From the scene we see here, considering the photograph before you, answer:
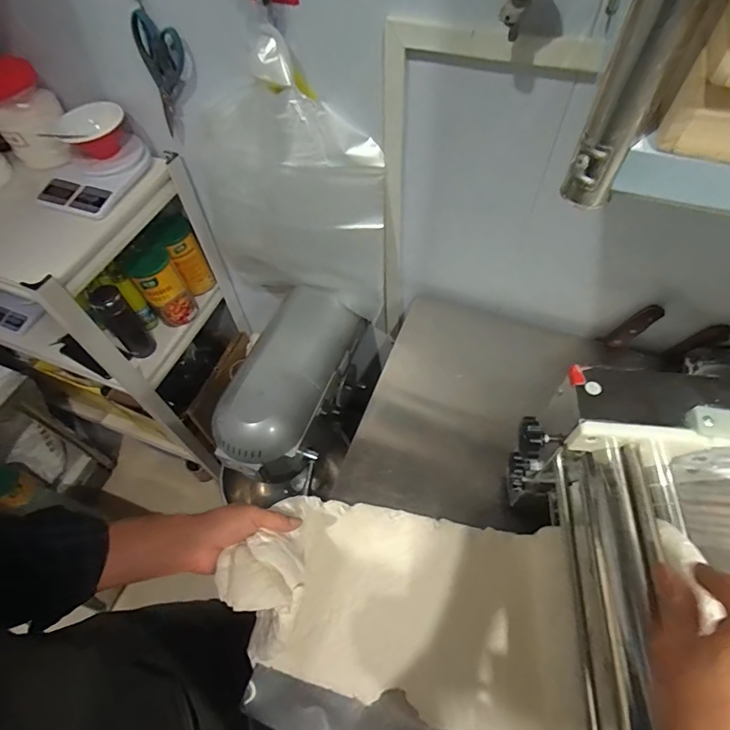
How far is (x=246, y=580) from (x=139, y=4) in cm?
91.0

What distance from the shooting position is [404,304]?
1058mm

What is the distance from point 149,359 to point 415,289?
0.689 meters

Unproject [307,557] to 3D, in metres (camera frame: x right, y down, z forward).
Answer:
(-0.086, 0.287, 0.664)

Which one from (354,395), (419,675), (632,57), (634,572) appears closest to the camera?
(632,57)

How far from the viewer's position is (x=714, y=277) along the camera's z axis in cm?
73.8

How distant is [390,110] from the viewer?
26.85 inches

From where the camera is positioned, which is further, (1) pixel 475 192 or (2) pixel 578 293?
(2) pixel 578 293

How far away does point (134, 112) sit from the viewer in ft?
3.027

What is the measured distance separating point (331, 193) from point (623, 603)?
0.712 meters

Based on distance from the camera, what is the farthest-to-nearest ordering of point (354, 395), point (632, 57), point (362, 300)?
point (354, 395)
point (362, 300)
point (632, 57)

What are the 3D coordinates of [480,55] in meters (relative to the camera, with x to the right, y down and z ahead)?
(0.150, -0.402, 0.576)

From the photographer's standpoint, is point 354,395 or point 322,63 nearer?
point 322,63

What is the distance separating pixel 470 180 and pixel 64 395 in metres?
1.607

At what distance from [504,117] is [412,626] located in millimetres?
737

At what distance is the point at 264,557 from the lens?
1.754 ft

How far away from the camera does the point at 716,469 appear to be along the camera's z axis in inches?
18.44

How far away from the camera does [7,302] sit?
47.21 inches

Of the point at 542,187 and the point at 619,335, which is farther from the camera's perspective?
the point at 619,335

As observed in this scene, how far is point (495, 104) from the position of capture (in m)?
0.624

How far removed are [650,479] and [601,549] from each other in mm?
101

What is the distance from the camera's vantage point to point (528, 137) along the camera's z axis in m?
0.657

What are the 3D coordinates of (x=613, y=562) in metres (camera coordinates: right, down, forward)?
(0.240, 0.191, 0.429)
